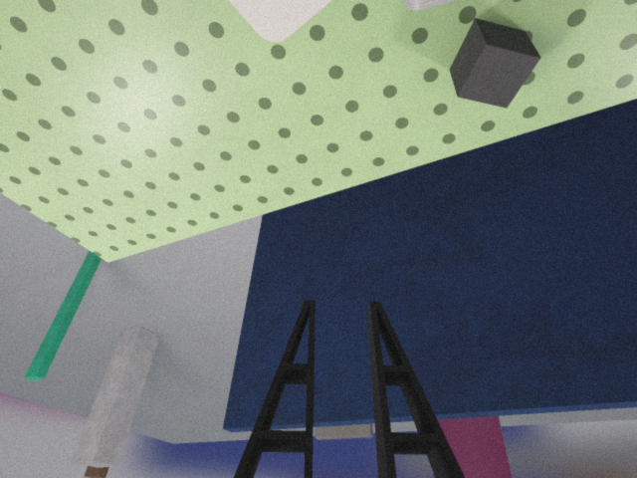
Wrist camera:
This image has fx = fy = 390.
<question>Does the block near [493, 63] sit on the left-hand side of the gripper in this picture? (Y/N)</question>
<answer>N</answer>
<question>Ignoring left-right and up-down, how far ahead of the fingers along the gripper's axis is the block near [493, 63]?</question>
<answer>approximately 119 mm</answer>
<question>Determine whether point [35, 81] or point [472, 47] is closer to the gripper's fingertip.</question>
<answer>point [472, 47]</answer>
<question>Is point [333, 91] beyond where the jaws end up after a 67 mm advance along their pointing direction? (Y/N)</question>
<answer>Y</answer>
